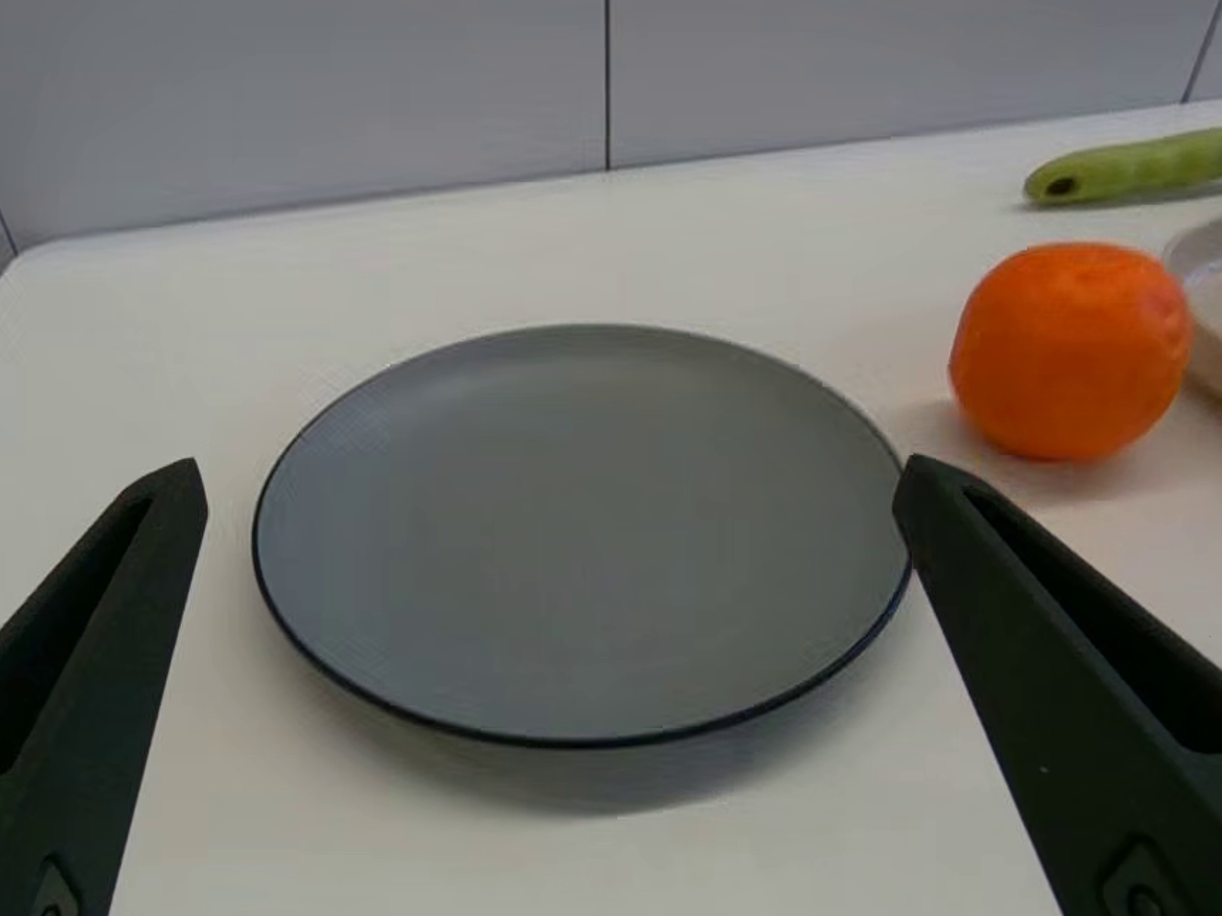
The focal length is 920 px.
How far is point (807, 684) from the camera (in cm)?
24.6
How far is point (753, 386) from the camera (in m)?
0.37
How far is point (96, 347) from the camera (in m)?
0.48
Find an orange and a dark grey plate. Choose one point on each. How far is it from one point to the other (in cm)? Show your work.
Orange: pixel (1071, 336), depth ~ 30.5 cm
Dark grey plate: pixel (578, 549), depth ~ 32.0 cm
Difference across the image ~ 17.9 cm
Depth difference = 32.0 - 30.5 = 1.5 cm
Distance = sqrt(difference across the image**2 + depth difference**2) = sqrt(17.9**2 + 1.5**2) = 18.0 cm
